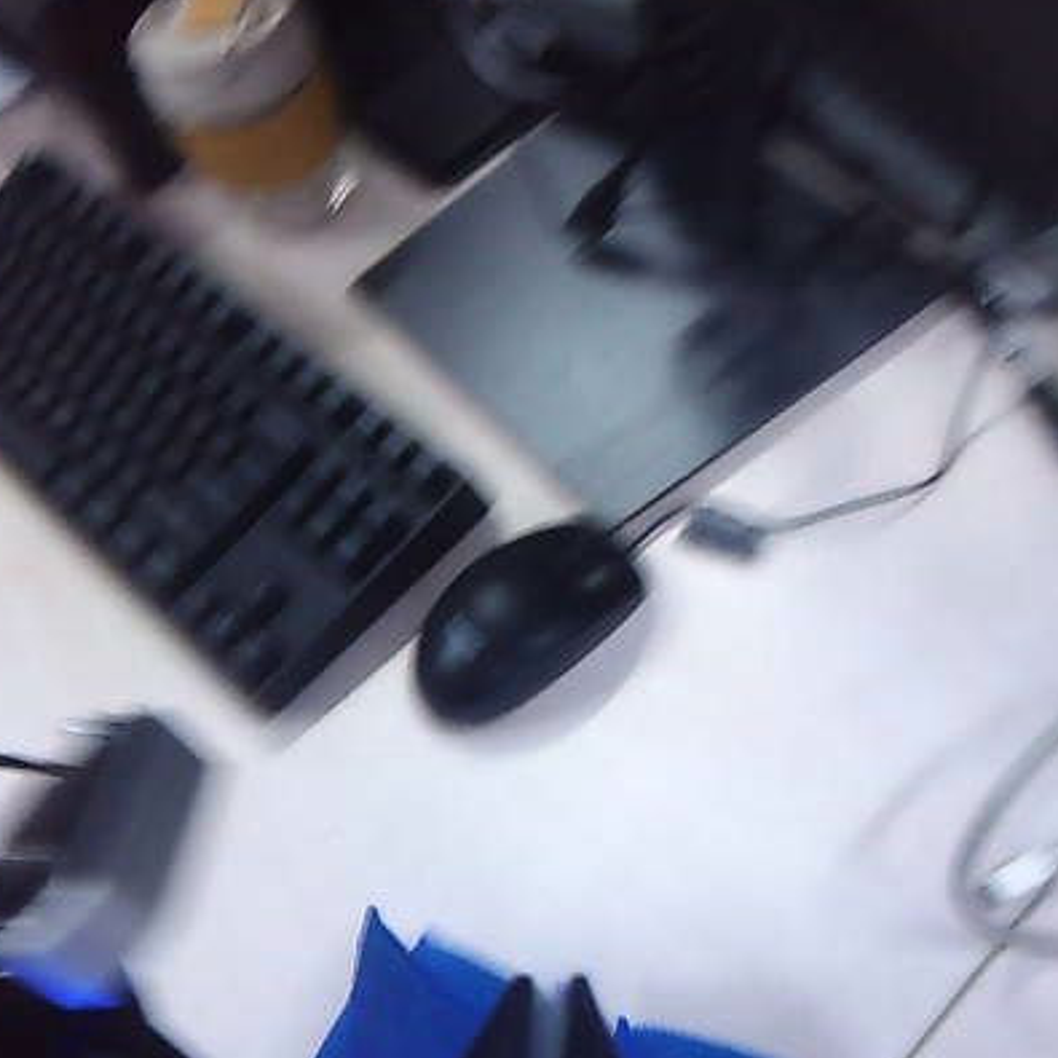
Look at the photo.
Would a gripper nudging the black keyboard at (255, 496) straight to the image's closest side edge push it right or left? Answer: left
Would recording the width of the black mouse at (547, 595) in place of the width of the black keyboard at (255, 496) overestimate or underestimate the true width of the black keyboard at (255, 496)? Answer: underestimate
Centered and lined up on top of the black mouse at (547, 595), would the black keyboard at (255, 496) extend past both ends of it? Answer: yes
